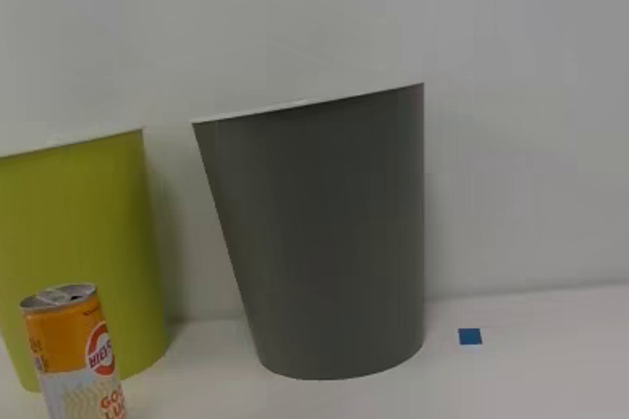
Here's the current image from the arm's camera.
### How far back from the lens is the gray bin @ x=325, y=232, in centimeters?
About 48.9 centimeters.

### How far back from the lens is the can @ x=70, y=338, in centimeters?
About 40.8 centimeters.

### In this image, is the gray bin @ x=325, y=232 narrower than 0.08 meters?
No

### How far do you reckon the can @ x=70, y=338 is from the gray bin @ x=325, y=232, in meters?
My estimate is 0.207 meters.

